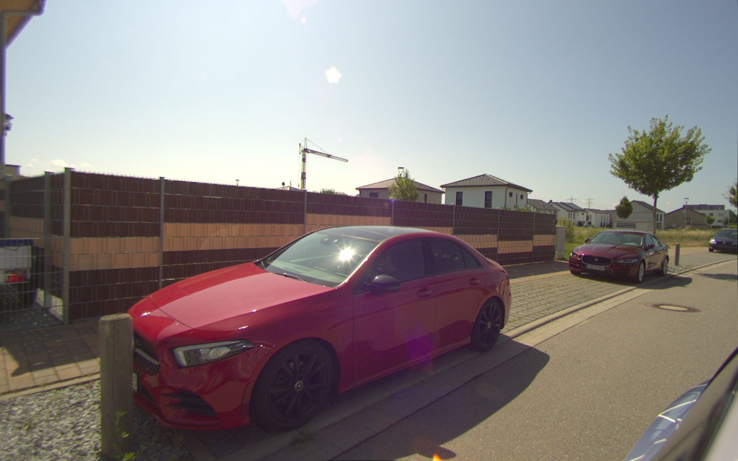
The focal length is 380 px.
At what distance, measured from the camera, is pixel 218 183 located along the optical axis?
606cm

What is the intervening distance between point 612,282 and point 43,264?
11980 mm

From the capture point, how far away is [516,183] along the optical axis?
179 feet

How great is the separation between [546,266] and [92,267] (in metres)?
12.3

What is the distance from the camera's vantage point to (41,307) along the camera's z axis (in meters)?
5.24

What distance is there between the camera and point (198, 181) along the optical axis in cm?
582

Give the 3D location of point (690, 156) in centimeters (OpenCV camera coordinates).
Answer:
(1203, -247, 1405)

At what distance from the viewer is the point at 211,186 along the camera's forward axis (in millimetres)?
5942

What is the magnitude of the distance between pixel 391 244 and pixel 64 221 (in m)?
4.20

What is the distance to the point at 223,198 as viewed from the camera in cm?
609

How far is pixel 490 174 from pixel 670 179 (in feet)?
137

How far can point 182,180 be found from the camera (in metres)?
5.64

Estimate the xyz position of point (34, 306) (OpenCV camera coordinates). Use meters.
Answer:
(-4.41, 1.03, 5.10)

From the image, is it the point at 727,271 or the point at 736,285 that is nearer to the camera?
the point at 736,285

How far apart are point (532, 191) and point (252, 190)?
59634mm

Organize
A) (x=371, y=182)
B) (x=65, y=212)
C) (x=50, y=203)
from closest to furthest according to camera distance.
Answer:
(x=65, y=212), (x=50, y=203), (x=371, y=182)

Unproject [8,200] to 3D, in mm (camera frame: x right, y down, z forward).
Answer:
(-6317, -439, 6777)

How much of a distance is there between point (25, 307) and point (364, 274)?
4552 millimetres

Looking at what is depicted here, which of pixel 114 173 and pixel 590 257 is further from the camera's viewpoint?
pixel 590 257

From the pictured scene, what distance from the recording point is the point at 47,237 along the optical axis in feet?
15.0

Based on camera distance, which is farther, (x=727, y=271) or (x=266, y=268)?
(x=727, y=271)

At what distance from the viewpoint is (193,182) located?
5763 millimetres

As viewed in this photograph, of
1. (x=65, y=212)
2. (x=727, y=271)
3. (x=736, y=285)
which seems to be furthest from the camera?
(x=727, y=271)
